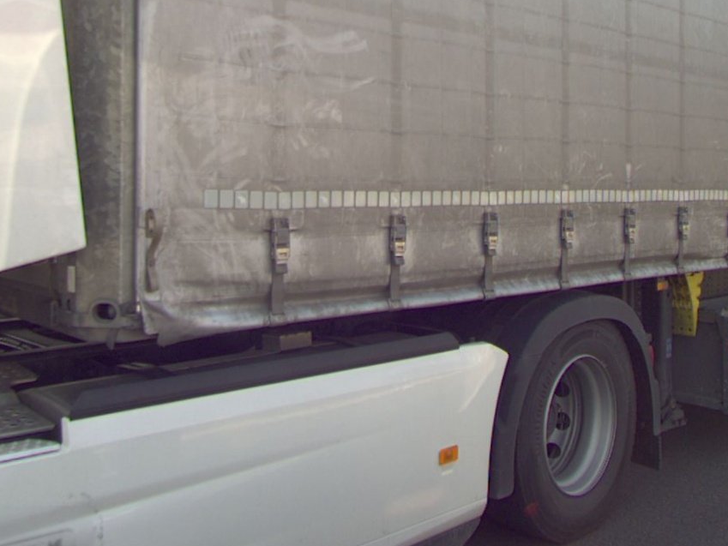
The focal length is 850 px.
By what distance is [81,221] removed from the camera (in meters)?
2.05

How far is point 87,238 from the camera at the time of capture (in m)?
2.22

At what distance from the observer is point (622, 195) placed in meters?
3.88

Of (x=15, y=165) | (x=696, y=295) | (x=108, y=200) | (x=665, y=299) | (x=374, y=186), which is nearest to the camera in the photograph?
(x=15, y=165)

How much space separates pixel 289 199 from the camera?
8.10 ft

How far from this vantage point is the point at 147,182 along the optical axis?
7.28ft

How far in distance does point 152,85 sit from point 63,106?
0.29 m

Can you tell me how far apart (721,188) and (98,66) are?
11.5ft

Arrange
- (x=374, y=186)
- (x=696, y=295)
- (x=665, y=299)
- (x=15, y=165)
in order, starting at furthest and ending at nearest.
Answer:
1. (x=696, y=295)
2. (x=665, y=299)
3. (x=374, y=186)
4. (x=15, y=165)

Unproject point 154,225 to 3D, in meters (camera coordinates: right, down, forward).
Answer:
(-0.56, -0.12, 2.23)

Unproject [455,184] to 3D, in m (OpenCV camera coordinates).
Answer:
(0.31, -0.30, 3.03)

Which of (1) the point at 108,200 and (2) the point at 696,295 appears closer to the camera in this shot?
(1) the point at 108,200

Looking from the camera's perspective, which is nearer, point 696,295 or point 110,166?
point 110,166

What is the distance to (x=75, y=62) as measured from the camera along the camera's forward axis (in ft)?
7.36

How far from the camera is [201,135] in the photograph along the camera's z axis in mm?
2330

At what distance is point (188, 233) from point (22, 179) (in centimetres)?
50

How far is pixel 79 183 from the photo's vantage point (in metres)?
2.09

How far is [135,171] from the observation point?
2225 millimetres

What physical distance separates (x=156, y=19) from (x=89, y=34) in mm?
184

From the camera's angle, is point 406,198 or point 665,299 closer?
point 406,198

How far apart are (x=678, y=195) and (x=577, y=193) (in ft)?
3.09

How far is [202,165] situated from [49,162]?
0.42 m

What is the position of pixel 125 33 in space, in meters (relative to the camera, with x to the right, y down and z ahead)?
(-0.64, -0.61, 2.18)
